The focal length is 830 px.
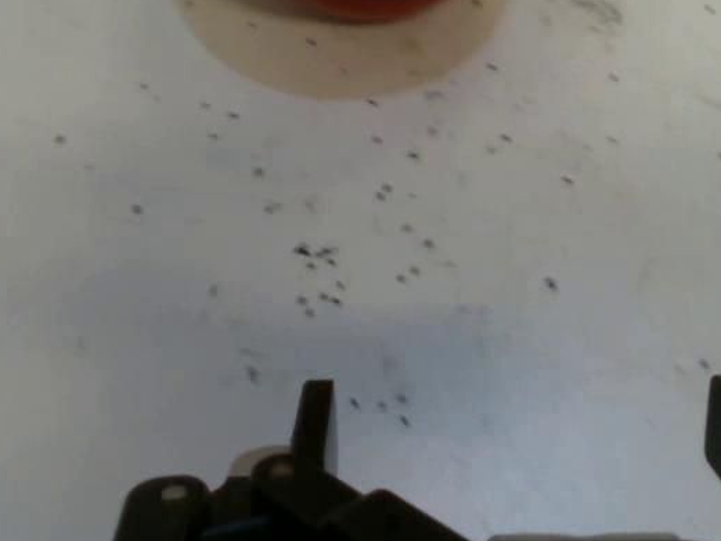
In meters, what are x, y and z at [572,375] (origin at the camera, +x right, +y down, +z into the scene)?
(0.077, 0.039, 0.308)

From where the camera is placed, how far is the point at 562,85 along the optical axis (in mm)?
359

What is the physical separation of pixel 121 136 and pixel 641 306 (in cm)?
22.1

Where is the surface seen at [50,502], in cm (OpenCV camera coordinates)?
(-10.7, 8.1, 29.3)

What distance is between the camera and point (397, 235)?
0.332 metres

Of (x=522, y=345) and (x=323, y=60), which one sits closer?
(x=522, y=345)

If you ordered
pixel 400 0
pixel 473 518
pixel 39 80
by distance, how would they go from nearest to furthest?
pixel 473 518, pixel 400 0, pixel 39 80

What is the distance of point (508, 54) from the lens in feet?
1.201

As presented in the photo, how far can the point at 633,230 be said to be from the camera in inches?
13.04

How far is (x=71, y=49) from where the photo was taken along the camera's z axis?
369 millimetres

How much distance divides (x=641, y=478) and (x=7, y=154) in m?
0.277

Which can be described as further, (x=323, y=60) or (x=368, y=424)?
(x=323, y=60)

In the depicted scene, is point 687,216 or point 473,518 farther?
point 687,216

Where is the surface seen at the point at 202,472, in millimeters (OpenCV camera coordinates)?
(-55, 71, 296)

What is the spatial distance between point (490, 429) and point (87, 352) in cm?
15.1

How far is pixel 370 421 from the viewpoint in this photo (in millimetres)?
302

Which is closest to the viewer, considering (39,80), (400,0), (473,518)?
(473,518)

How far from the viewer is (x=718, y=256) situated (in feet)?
1.070

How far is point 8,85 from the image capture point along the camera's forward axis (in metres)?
0.362

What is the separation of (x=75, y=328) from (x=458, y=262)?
14.8 cm

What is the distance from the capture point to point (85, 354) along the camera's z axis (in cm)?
31.4

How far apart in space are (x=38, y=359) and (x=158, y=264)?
0.056 metres

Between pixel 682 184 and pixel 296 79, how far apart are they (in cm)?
16.6
